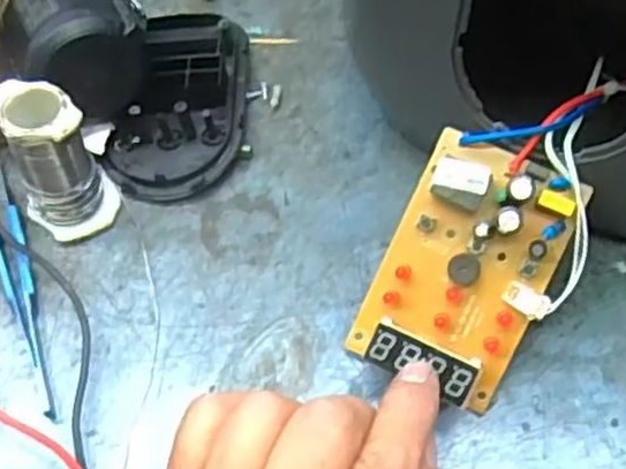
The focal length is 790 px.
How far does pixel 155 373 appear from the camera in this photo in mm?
318

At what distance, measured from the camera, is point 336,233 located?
35.2 centimetres

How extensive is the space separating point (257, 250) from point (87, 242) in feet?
0.249

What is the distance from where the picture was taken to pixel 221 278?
34.0 cm

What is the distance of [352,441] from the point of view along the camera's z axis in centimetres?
25.2

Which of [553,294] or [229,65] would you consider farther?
[229,65]

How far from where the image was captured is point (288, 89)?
39.4cm

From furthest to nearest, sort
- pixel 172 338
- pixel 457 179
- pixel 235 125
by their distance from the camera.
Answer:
pixel 235 125
pixel 172 338
pixel 457 179

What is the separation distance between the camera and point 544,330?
12.84 inches

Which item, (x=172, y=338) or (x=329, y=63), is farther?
(x=329, y=63)

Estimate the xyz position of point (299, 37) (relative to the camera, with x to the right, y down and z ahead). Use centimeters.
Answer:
(-0.7, -10.2, 41.4)

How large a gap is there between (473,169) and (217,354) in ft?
0.409

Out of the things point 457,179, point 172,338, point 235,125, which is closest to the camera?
point 457,179

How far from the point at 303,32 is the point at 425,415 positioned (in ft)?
0.739

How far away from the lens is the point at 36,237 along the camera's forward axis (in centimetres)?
35.0

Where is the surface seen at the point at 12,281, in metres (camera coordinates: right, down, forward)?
(-0.128, 0.020, 0.335)

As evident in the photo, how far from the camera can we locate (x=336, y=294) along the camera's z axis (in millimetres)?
336

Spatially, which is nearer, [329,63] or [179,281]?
[179,281]

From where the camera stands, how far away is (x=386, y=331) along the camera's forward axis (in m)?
0.297

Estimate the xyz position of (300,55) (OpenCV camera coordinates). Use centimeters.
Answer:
(-0.7, -9.1, 40.8)

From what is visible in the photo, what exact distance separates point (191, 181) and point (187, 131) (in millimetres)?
27

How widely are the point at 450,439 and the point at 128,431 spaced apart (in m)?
0.125

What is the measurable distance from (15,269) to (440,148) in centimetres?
18.6
